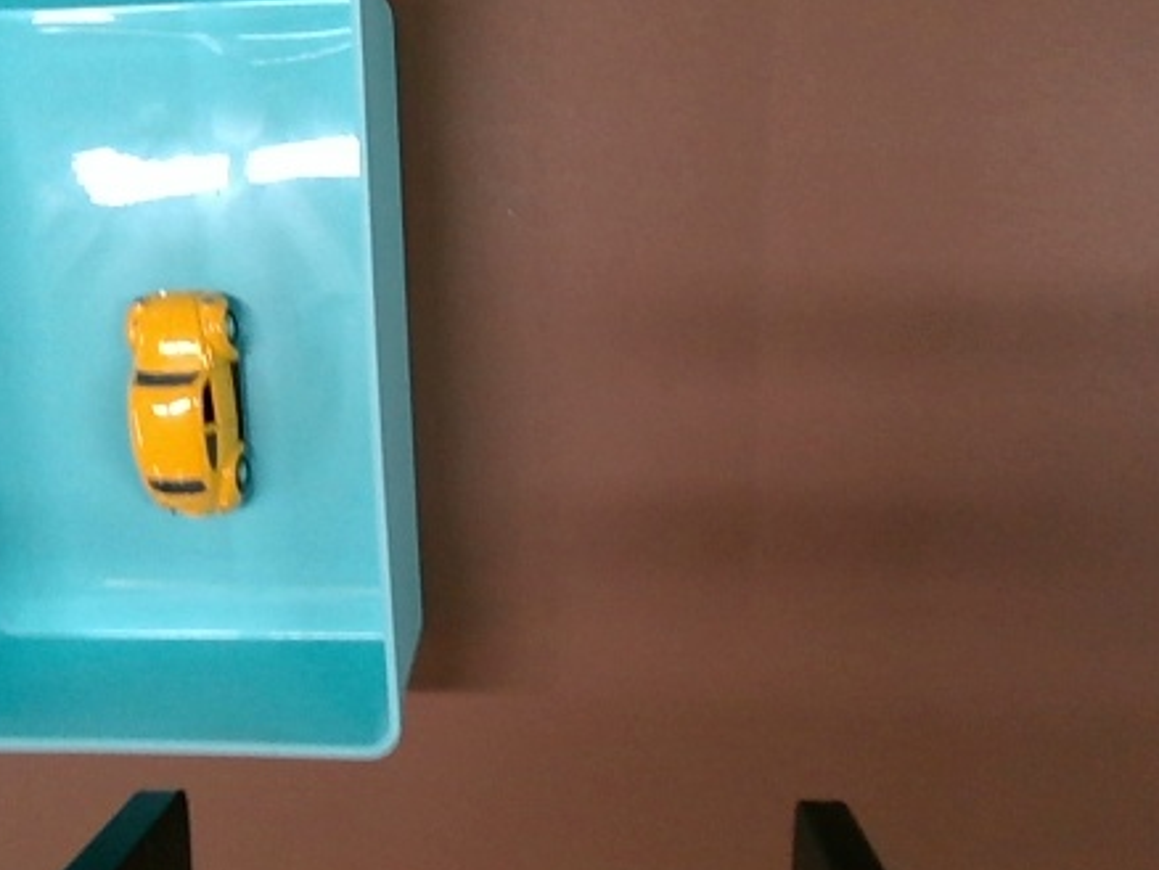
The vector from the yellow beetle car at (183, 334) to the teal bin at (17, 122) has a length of 12.6 cm.
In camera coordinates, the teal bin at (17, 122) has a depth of 46.7 cm.
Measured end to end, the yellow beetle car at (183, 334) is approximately 10.4 cm.
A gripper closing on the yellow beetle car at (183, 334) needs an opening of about 4.8 cm.
